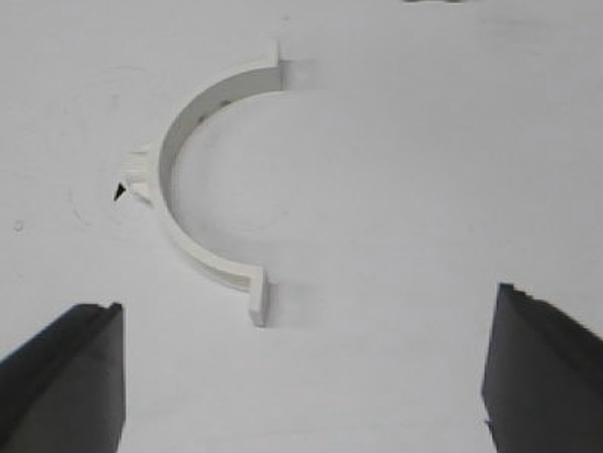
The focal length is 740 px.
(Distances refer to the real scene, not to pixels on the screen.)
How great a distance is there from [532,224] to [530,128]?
55mm

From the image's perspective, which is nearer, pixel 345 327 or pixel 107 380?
pixel 107 380

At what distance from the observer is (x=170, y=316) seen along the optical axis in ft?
1.139

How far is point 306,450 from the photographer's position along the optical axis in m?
0.316

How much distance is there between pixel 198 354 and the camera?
33.8 cm

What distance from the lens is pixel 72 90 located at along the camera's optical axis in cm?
41.2

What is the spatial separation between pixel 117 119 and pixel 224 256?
10.4 centimetres

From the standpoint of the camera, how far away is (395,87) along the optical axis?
1.297 ft

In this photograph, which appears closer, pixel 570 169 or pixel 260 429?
pixel 260 429

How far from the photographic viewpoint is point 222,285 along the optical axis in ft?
1.157

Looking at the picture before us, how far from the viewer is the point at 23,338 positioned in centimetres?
34.9

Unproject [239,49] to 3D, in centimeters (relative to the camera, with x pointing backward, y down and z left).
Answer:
(-41.7, -10.0, 3.5)

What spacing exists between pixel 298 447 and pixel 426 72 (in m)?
0.205

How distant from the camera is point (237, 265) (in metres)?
0.345

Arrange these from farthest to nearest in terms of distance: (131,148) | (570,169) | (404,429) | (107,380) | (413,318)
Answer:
(131,148) → (570,169) → (413,318) → (404,429) → (107,380)

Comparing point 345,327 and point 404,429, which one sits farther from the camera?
point 345,327

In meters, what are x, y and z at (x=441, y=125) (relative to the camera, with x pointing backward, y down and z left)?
(-0.382, -0.052, -0.072)

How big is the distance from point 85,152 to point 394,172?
0.532 ft

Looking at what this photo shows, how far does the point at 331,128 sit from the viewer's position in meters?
0.387

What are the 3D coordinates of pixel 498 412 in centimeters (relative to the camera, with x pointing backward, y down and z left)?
(-11.9, 2.9, -3.1)

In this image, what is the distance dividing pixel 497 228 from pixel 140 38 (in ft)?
0.747

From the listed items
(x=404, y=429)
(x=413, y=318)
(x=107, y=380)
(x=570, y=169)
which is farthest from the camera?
(x=570, y=169)

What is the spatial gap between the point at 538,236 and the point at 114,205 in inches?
8.16
